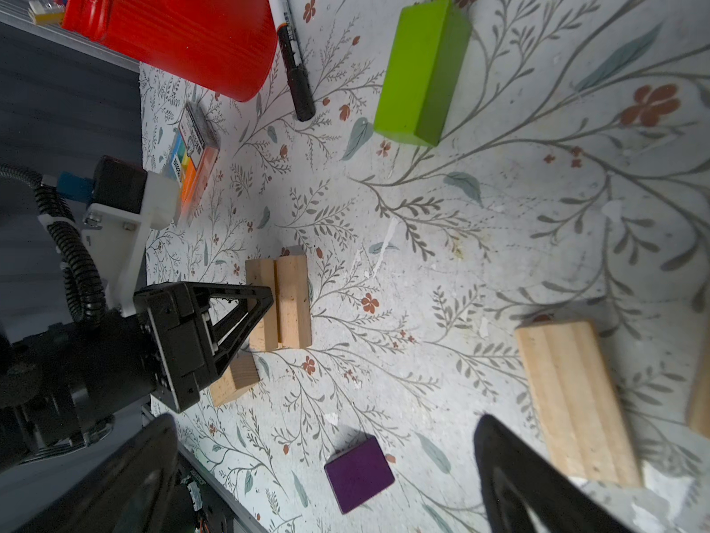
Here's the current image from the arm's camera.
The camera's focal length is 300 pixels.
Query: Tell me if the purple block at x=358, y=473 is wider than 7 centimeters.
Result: No.
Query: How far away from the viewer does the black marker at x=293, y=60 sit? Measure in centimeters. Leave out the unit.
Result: 25.4
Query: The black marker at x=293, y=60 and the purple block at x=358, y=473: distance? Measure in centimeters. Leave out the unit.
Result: 30.5
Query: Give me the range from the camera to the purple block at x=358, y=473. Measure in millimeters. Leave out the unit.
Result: 207
